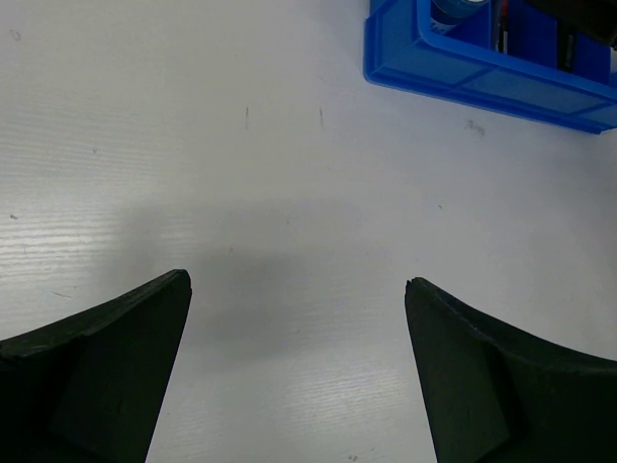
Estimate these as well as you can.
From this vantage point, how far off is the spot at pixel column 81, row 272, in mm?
264

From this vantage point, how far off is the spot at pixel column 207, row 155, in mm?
299

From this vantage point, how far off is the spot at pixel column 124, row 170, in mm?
276

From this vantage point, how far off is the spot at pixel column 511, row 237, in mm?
421

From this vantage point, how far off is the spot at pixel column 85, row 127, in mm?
267

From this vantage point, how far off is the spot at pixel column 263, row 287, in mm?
313

